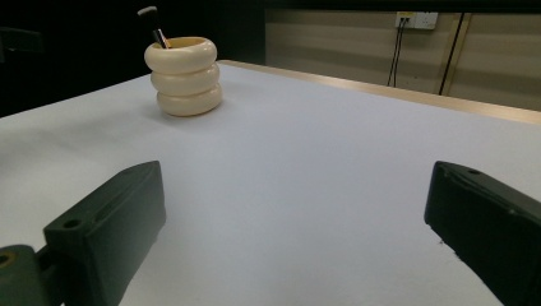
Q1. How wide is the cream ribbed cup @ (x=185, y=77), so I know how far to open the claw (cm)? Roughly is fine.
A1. 10

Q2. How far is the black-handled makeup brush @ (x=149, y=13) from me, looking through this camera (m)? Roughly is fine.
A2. 0.38

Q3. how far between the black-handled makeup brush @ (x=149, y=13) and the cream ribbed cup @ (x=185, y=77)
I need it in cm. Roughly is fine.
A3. 10

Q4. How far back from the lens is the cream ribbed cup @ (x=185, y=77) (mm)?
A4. 383

